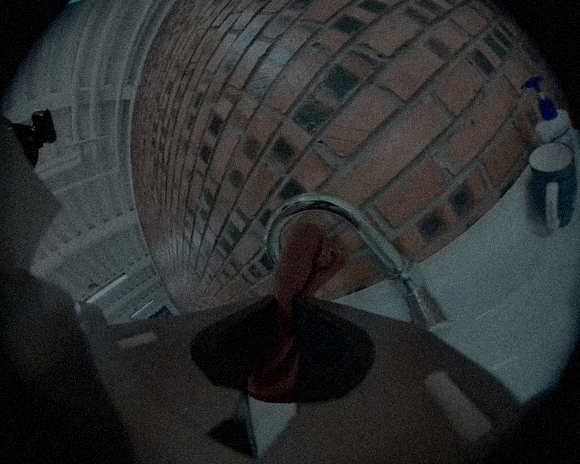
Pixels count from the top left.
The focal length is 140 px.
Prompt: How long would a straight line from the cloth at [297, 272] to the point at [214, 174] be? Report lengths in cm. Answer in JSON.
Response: {"answer_cm": 32.0}

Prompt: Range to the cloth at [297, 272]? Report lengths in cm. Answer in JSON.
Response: {"answer_cm": 11.4}

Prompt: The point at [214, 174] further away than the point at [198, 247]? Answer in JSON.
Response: {"answer": false}

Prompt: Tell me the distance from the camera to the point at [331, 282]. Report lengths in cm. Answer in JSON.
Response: {"answer_cm": 28.1}

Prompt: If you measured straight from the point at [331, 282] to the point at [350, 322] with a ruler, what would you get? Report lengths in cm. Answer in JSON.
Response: {"answer_cm": 23.4}

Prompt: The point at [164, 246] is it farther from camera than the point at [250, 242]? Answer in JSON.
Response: {"answer": true}

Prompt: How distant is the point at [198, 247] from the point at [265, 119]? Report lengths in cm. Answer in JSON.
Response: {"answer_cm": 52.9}

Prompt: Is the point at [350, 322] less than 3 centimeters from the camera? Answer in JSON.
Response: {"answer": false}

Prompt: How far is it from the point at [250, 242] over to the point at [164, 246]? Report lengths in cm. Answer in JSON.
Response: {"answer_cm": 107.0}

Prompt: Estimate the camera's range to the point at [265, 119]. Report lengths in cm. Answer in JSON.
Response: {"answer_cm": 19.8}

